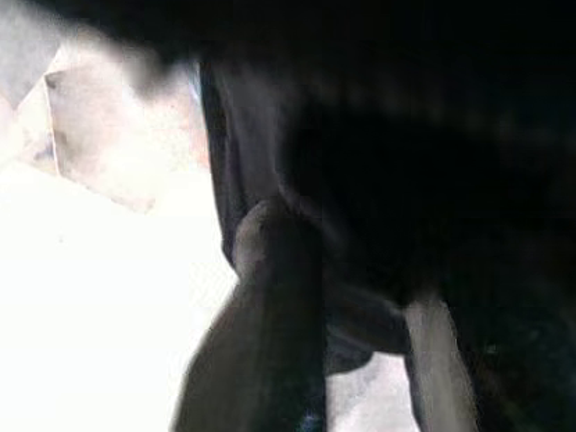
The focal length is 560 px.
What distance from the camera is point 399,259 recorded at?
0.078 m

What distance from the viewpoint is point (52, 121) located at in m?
0.892

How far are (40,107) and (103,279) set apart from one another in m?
0.315

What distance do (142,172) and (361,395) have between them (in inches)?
17.61

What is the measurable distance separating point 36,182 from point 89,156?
0.087 metres

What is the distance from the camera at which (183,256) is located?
0.792 metres

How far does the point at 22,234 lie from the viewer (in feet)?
2.738

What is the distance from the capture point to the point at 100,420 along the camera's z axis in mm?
738

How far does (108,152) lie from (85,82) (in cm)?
14.0

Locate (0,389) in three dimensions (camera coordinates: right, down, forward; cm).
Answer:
(-38.5, 23.3, 77.3)

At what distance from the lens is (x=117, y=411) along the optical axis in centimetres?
73.4

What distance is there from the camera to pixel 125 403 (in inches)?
28.92

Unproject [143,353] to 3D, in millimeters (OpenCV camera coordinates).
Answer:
(-190, 181, 750)

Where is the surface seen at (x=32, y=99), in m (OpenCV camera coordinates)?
(-0.411, -0.188, 0.911)

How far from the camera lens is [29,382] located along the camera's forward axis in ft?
2.523

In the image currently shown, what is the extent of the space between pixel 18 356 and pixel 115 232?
0.208 metres

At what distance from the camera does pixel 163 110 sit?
879mm

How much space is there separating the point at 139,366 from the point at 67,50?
54.1cm

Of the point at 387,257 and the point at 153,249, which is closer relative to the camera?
the point at 387,257
